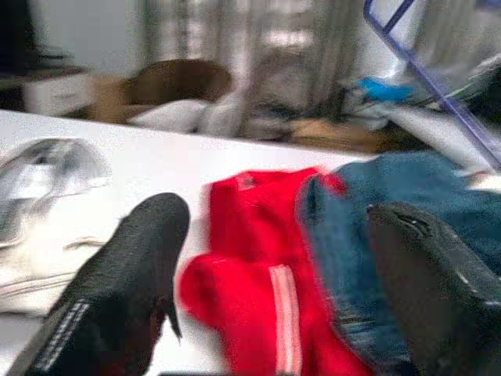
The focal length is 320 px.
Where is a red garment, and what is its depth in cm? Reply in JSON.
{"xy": [254, 289], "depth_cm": 26.9}
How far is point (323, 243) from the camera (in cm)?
31.1
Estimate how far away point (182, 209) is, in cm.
9.9
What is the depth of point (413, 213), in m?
0.082
